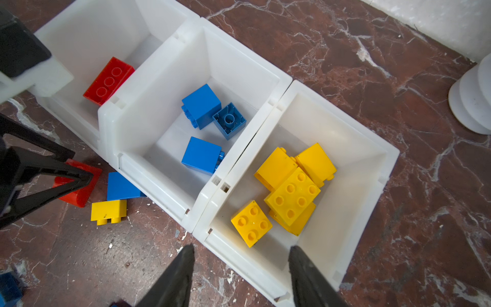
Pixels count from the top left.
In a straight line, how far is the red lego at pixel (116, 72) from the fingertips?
about 26.8 centimeters
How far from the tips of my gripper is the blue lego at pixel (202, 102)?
about 17.1 centimeters
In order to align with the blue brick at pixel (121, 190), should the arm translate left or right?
left
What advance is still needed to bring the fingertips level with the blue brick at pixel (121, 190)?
about 10.7 centimeters
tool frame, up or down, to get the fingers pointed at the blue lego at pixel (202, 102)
up
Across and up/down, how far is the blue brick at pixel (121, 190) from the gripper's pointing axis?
13.8 centimeters to the left, then 4.2 centimeters down
